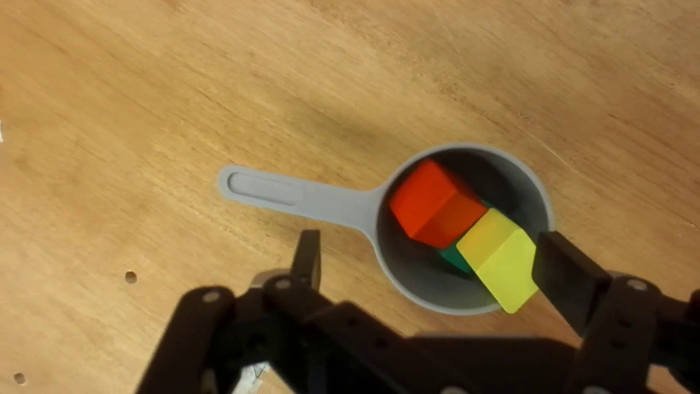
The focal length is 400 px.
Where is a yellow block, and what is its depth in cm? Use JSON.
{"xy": [496, 247], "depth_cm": 18.8}
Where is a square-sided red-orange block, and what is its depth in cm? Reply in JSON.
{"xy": [438, 208], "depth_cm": 18.7}
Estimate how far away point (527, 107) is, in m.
0.240
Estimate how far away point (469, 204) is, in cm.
19.2
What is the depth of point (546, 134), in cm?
24.1
